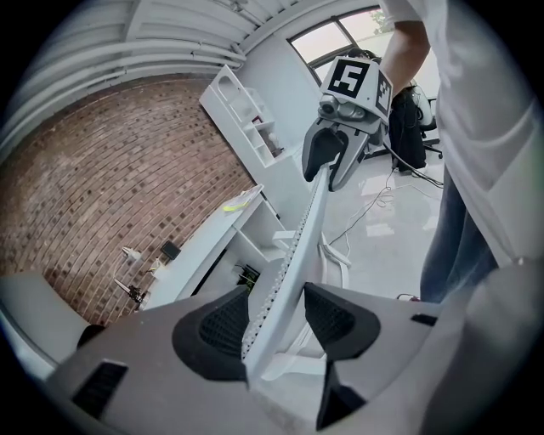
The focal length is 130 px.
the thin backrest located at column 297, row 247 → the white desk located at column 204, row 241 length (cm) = 74.2
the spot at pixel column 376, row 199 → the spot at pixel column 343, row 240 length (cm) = 64.6
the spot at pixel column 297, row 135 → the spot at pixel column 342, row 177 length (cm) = 220.3
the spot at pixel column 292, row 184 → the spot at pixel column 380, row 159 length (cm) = 169.7
